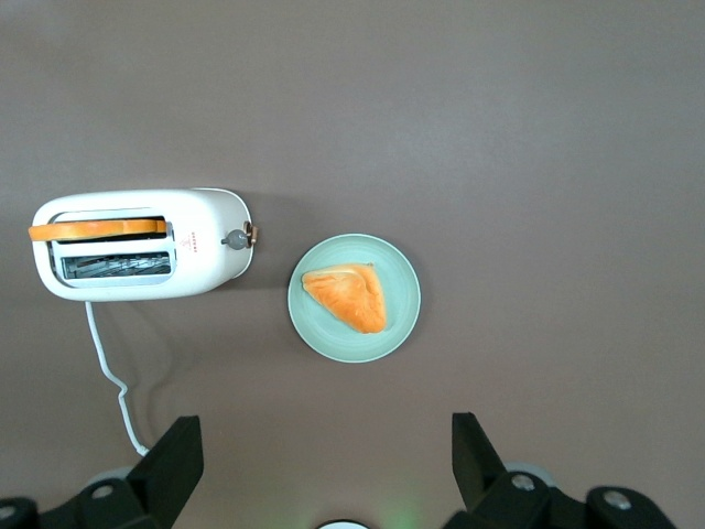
**Relative to the plate at (x=326, y=335), is the toaster on the left or the right in the image?
a) left
b) right**
a

**Looking at this image, is the plate at (x=326, y=335) too wide for a gripper whose fingers open to 8cm?
a) Yes
b) No**
a

**Moving the plate at (x=326, y=335) toward the toaster: up or down, as seen in the picture?
a) up
b) down**
a

